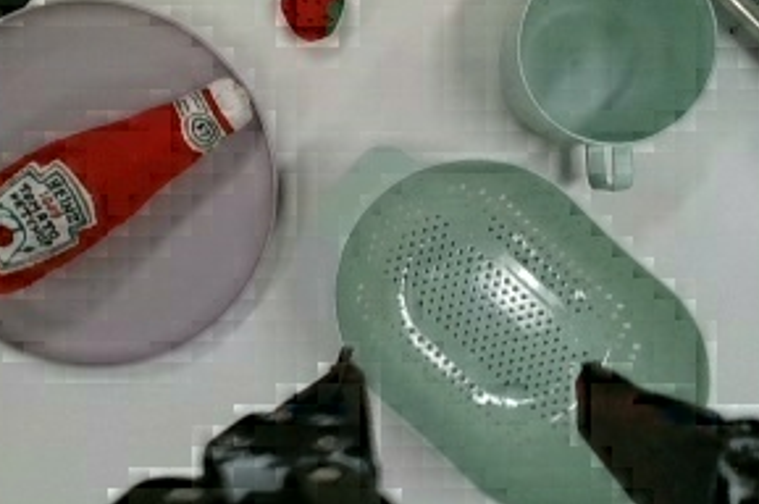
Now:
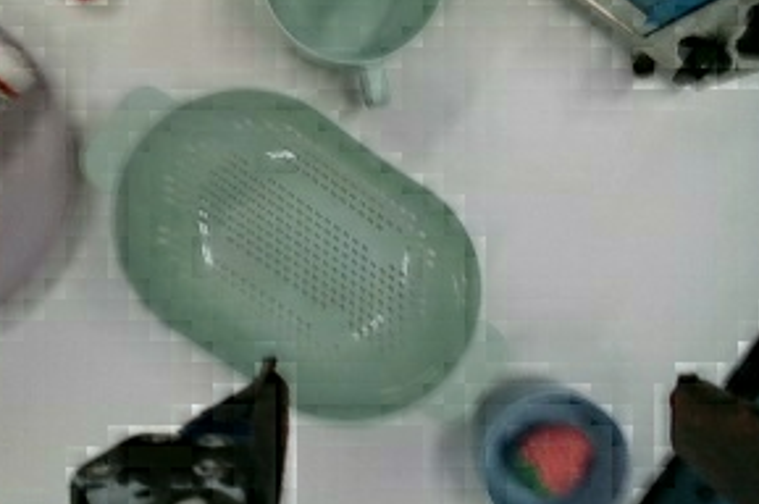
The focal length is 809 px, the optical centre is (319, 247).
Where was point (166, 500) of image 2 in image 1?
on the gripper
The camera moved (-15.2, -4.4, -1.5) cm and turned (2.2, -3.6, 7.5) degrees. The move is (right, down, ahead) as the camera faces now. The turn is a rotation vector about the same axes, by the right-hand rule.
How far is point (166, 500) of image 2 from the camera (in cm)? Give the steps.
Same point in image 1: it moves with the camera, so can't triangulate
Depth by eye ≈ 10.3 cm
